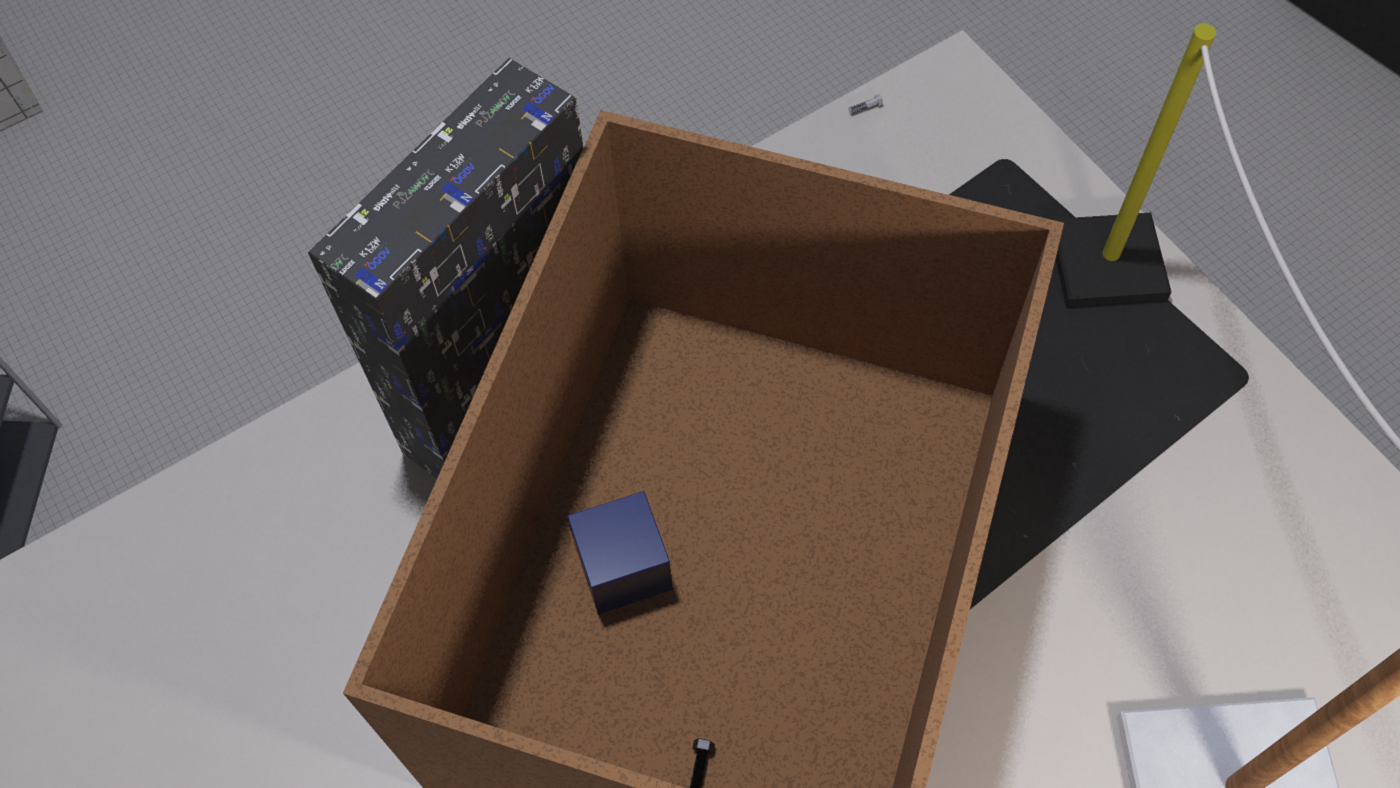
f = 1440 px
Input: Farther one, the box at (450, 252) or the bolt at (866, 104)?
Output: The more distant is the bolt.
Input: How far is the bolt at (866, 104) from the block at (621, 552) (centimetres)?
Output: They're about 45.9 centimetres apart.
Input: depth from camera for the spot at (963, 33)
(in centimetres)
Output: Estimated at 123.4 centimetres.
